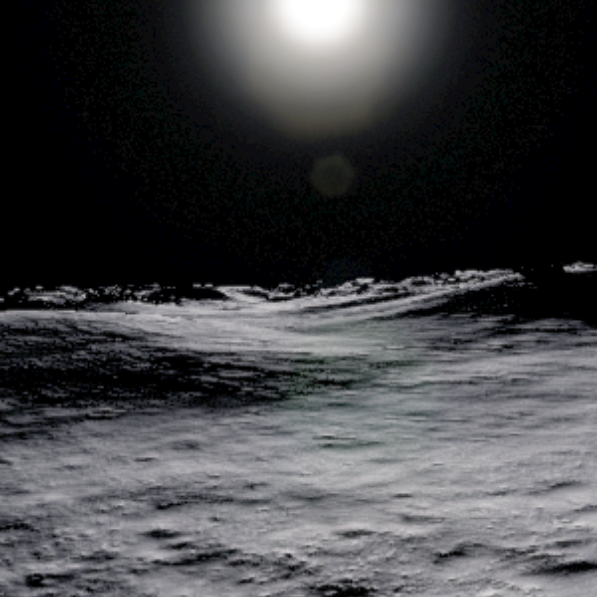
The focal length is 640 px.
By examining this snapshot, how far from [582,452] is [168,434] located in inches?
333

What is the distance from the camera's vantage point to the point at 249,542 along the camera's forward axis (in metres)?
8.66

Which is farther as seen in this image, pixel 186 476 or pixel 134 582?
pixel 186 476

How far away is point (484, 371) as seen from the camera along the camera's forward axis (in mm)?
19254

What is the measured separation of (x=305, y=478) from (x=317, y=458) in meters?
1.03

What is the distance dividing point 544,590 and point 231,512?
4.84 metres

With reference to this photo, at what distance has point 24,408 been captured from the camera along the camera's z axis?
17.6m

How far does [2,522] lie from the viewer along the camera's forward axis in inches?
402

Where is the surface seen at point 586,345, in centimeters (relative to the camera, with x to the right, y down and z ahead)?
(1034, 163, 2246)

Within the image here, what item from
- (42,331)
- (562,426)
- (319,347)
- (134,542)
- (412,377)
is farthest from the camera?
(42,331)

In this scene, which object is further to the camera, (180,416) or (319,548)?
(180,416)

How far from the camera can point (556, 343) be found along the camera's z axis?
2330 centimetres

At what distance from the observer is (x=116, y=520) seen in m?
9.91

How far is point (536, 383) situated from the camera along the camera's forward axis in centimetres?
1702

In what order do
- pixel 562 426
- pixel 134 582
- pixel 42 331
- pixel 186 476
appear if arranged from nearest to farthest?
pixel 134 582
pixel 186 476
pixel 562 426
pixel 42 331

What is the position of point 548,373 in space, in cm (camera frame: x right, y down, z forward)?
(725, 211, 1828)

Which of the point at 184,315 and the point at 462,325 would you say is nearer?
the point at 462,325

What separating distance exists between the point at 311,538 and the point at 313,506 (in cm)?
117

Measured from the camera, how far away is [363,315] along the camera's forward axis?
3714 cm

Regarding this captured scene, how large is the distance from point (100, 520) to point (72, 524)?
1.25 ft

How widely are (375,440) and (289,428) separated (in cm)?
220

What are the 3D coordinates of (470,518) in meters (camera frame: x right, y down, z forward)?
(2.27, 2.82, 8.53)

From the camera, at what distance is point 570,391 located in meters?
15.8
